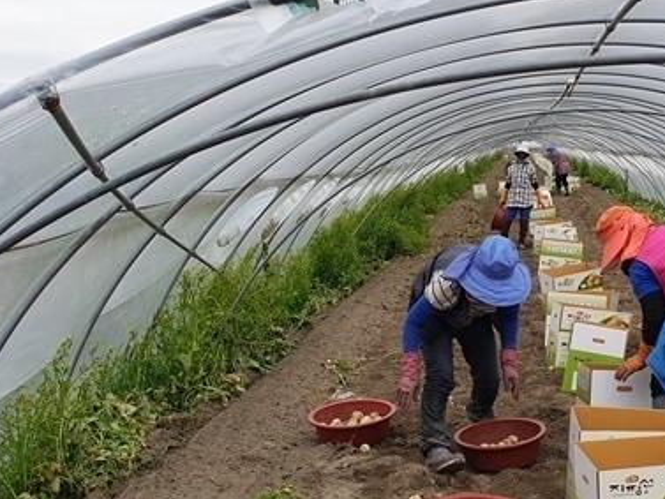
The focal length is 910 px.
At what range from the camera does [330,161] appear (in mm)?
10571

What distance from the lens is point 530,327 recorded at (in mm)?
8971

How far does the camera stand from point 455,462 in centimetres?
503

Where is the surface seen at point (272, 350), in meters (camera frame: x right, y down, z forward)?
(-0.53, 0.92, 8.43)

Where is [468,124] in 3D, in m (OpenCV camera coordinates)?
(2.18, -2.01, 14.49)

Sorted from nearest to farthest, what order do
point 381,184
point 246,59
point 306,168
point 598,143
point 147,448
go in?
point 246,59 → point 147,448 → point 306,168 → point 381,184 → point 598,143

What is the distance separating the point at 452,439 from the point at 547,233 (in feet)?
20.4

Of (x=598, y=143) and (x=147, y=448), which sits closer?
(x=147, y=448)

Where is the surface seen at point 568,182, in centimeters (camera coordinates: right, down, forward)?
(635, -183, 2394)

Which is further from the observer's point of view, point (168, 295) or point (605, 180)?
point (605, 180)

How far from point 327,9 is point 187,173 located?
9.73 feet

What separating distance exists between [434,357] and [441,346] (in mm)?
72

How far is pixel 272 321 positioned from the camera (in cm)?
870

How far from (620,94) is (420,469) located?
7.46 meters

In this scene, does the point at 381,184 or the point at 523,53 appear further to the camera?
the point at 381,184

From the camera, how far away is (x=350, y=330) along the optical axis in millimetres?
9198

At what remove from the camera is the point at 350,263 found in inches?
467

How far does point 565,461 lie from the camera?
522 centimetres

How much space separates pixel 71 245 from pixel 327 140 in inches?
160

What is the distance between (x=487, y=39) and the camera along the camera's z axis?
6909 mm

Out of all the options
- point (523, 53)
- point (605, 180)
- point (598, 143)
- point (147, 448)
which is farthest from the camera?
point (605, 180)

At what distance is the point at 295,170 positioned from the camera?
30.5 feet

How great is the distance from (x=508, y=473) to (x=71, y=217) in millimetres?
2867
